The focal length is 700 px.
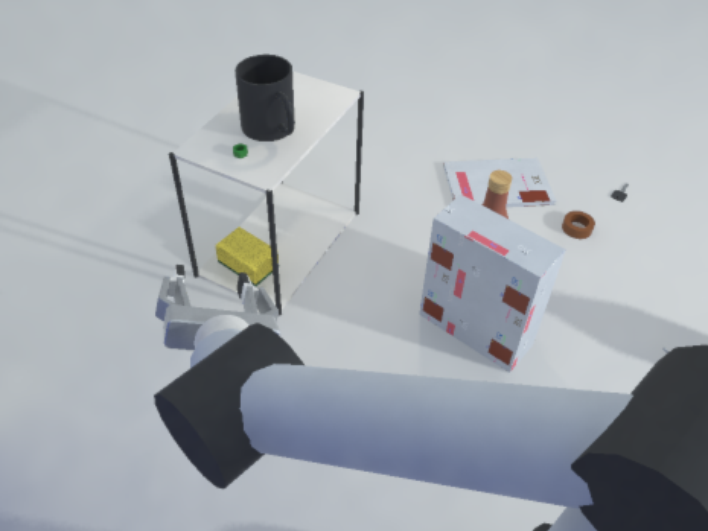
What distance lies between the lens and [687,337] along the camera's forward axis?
42.29 inches

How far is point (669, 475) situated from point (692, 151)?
1.147 metres

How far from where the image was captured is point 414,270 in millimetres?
1149

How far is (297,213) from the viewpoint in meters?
1.223

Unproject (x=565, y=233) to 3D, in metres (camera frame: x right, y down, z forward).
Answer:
(0.360, -0.055, 1.214)

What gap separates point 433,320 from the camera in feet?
3.514

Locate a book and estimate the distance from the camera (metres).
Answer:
(524,180), 1.291 metres

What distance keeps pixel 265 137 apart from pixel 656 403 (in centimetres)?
66.1

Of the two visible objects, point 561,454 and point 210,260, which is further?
point 210,260

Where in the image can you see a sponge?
(245, 254)

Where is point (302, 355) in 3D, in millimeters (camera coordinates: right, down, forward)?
(-76, 131, 1030)

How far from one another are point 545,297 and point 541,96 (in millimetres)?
686

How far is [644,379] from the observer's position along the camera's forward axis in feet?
1.556

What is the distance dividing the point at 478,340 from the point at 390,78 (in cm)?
73.1

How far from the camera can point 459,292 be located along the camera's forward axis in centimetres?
99.1

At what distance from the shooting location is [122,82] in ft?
4.920

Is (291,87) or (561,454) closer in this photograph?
(561,454)

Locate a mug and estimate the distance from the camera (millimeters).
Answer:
[265, 99], 912 millimeters

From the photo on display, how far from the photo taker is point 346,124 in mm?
1414
